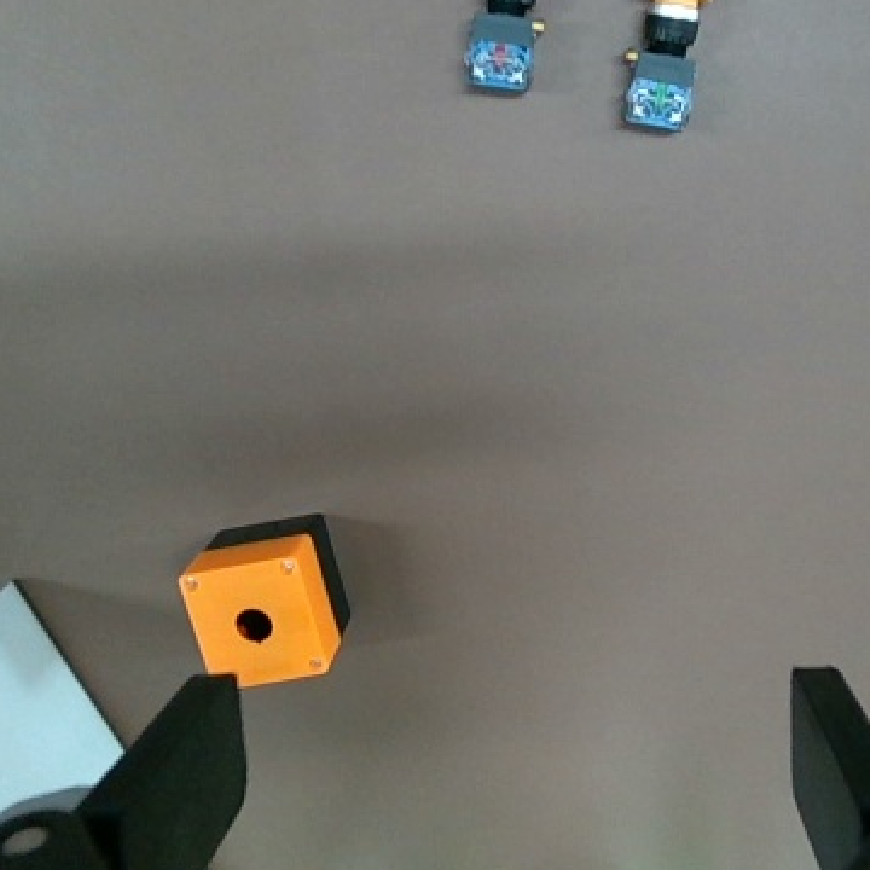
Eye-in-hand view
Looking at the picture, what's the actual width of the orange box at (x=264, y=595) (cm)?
I'd put it at 8.9 cm.
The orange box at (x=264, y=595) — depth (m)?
0.540 m, roughly.
